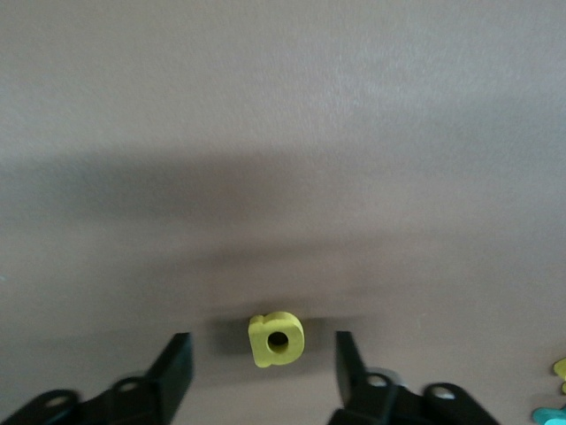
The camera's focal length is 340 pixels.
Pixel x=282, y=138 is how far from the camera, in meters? 0.145
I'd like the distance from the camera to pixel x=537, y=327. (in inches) 6.8
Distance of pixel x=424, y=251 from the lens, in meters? 0.160
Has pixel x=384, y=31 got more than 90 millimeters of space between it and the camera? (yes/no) Yes.
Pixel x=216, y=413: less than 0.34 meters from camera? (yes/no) Yes.
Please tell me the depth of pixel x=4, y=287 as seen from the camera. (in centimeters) 15.5
